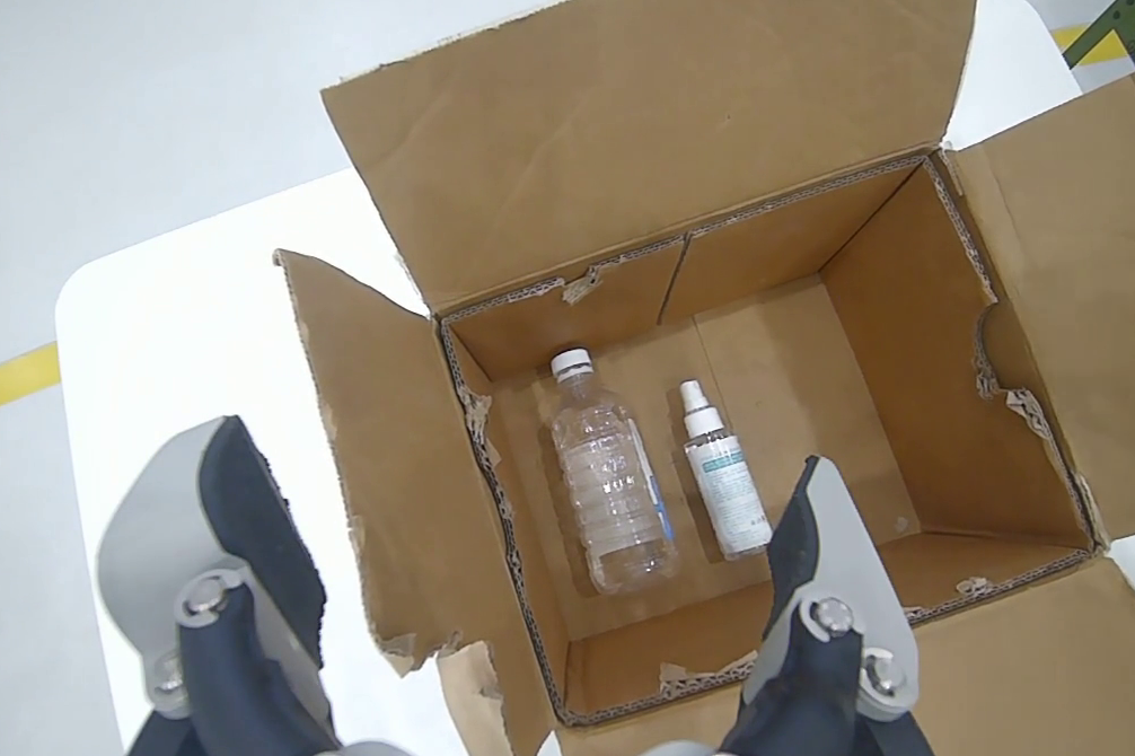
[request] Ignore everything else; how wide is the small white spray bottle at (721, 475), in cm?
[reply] 3.9 cm.
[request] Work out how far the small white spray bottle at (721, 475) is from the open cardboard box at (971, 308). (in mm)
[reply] 181 mm.
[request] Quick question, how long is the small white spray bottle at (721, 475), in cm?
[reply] 13.8 cm.
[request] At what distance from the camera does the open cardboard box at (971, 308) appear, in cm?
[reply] 29.5 cm.
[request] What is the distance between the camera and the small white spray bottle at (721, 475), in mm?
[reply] 396 mm.
